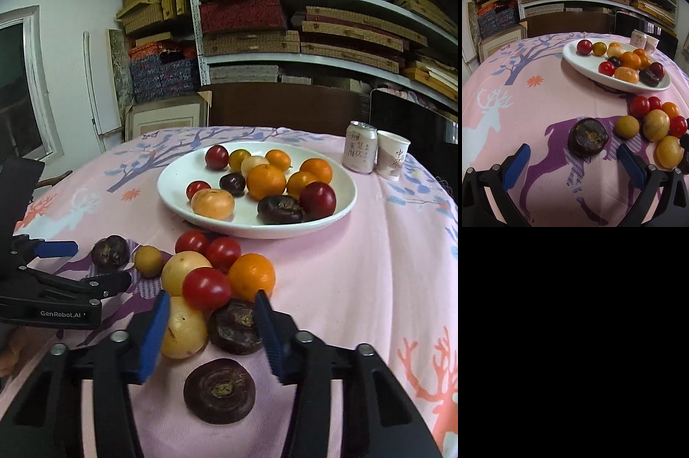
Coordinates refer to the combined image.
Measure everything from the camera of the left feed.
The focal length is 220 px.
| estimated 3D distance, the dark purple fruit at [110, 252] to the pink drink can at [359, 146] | 41.2 centimeters |
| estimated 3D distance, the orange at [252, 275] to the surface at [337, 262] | 9.6 centimeters |
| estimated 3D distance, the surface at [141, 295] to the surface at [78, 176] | 39.9 centimeters |
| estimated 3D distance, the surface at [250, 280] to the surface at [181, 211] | 9.3 centimeters |
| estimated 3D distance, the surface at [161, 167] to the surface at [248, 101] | 90.3 centimeters |
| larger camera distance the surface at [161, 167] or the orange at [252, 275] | the surface at [161, 167] |
